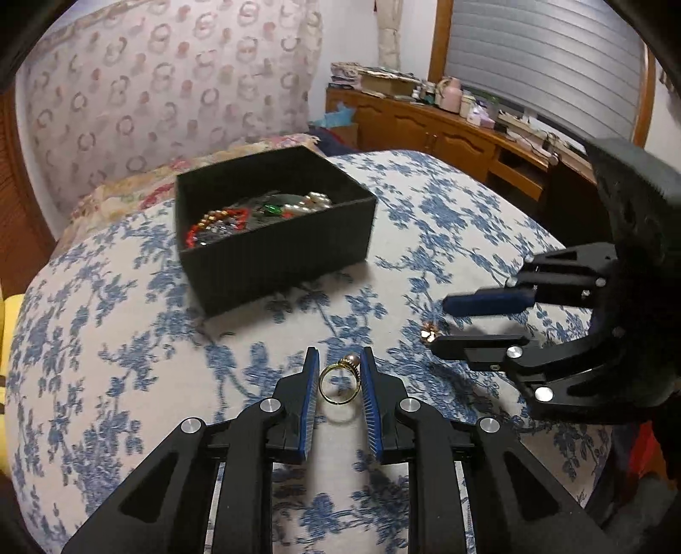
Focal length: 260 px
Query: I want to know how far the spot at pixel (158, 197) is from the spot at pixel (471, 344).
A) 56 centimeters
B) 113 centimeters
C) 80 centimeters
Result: B
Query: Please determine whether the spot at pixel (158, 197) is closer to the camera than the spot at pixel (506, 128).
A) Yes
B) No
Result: A
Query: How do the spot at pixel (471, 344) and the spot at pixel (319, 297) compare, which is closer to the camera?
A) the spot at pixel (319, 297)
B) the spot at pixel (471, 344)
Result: B
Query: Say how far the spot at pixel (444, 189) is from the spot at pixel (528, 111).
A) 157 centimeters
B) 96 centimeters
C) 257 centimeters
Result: A
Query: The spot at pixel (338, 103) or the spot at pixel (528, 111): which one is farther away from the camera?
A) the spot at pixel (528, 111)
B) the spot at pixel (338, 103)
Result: B
